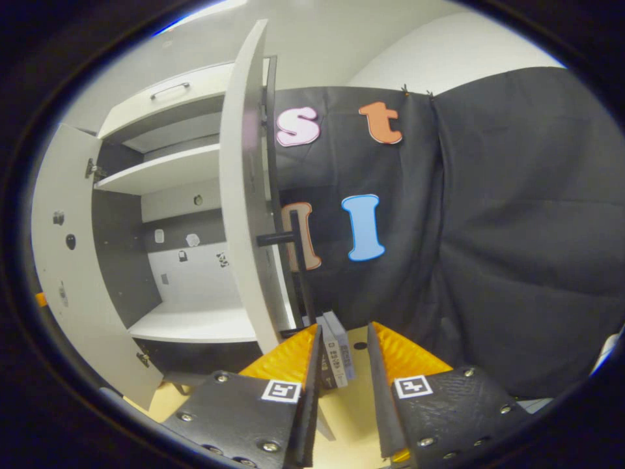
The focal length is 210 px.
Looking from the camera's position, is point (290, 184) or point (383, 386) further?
point (290, 184)

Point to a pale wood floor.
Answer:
(351, 417)

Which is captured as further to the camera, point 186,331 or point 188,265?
point 188,265

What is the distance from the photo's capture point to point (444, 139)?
0.487 m

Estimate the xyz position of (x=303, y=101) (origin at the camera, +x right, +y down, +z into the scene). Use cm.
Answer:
(-4.5, -45.9, 52.6)

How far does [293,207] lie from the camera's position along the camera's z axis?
50.0 centimetres

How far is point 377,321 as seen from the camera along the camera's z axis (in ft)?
1.781

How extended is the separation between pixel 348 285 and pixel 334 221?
191 millimetres

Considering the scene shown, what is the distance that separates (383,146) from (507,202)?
1.189 ft

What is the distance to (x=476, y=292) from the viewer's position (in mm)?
400

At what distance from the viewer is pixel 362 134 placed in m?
0.505

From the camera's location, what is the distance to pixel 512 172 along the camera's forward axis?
29.9 cm

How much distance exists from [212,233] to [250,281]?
1.340 ft

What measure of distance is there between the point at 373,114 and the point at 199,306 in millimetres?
736

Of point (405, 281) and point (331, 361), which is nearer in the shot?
point (331, 361)

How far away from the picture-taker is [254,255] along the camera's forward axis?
0.319ft

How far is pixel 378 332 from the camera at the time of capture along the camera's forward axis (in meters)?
0.114

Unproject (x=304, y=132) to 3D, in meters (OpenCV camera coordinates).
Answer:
(-0.030, -0.316, 0.516)
